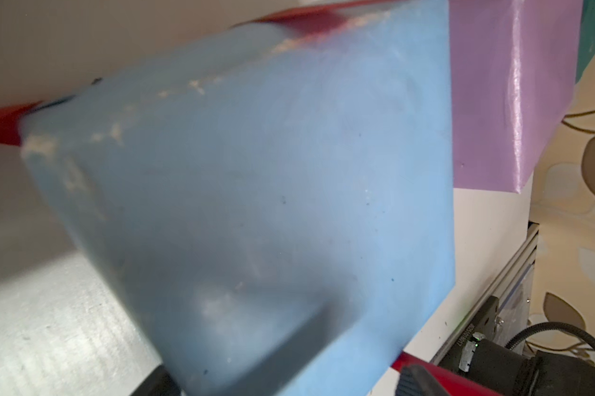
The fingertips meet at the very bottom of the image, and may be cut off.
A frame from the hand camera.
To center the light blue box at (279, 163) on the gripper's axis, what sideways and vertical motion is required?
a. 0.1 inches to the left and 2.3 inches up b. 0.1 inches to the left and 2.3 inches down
a
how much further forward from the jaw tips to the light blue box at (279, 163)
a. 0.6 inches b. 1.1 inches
a
